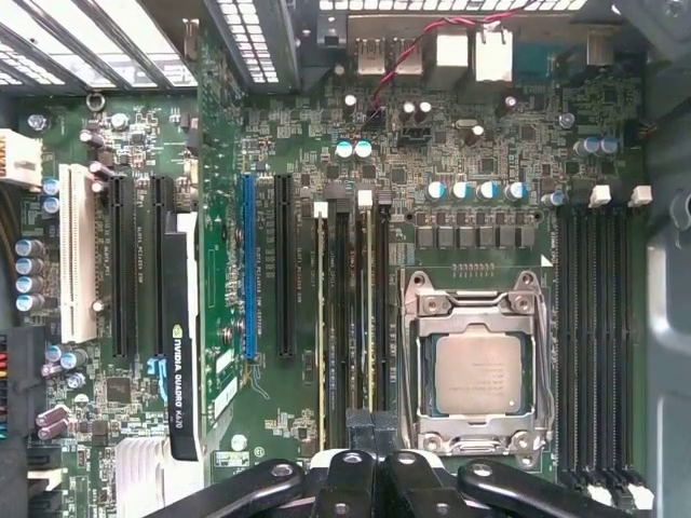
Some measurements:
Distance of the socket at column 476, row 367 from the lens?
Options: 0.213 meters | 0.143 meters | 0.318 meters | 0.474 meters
0.213 meters
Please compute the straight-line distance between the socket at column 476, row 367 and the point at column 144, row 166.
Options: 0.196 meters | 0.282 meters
0.196 meters
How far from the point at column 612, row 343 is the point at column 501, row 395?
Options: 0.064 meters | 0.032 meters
0.064 meters
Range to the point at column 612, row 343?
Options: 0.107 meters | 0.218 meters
0.218 meters
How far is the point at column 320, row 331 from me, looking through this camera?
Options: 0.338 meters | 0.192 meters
0.192 meters
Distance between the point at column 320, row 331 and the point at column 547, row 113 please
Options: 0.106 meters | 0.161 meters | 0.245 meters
0.161 meters
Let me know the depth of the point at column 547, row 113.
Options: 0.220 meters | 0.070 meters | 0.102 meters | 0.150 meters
0.220 meters
